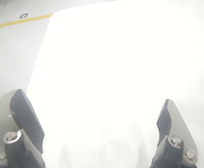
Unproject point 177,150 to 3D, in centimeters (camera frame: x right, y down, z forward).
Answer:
(4.3, 3.8, 7.5)

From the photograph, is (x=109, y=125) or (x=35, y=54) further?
(x=35, y=54)

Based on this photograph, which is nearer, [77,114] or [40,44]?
[77,114]

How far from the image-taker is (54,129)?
223 millimetres

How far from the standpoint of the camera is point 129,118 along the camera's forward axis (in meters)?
0.221

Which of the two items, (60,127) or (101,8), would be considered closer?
(60,127)

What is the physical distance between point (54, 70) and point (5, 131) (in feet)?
0.829

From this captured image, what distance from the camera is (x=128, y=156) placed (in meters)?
0.185

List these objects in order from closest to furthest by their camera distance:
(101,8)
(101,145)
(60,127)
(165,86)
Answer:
1. (101,145)
2. (60,127)
3. (165,86)
4. (101,8)

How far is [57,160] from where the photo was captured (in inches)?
7.50

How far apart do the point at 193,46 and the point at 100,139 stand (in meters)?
0.291

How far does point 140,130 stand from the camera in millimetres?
207

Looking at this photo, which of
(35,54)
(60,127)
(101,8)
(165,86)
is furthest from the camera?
(35,54)

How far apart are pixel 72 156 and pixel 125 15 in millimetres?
412

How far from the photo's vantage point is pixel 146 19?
399 millimetres

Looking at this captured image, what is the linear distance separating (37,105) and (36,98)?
2.0cm

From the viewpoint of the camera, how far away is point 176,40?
12.98 inches

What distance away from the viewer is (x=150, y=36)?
0.351 metres

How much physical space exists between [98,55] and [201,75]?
0.215m

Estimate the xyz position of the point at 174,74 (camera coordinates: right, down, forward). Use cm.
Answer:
(14.1, -1.8, 26.7)

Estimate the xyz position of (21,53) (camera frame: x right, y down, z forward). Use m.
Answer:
(-0.920, -0.345, 1.533)

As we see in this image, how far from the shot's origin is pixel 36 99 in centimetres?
26.9

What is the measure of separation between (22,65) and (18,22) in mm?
1030
